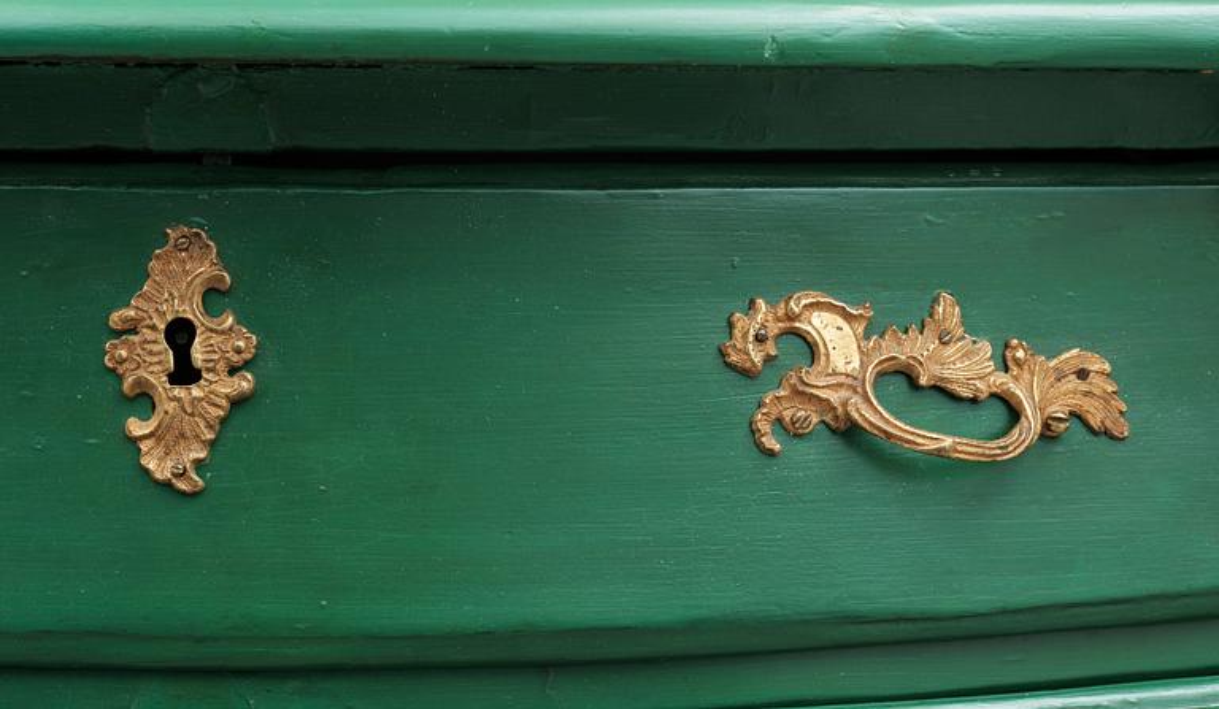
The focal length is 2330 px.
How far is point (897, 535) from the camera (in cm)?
81.5
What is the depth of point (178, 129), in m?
0.78
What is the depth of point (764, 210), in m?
0.81
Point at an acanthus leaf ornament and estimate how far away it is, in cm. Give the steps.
Position in the image: (926, 365)
Edges: (722, 352), (1122, 403)
Span in pixels = √((1122 − 722)² + (403 − 352)²) = 403 px
True span ≈ 14.0 cm
Distance from the camera = focal length × true span ÷ span in pixels = 2330 × 14.0 ÷ 403 = 80.9 cm
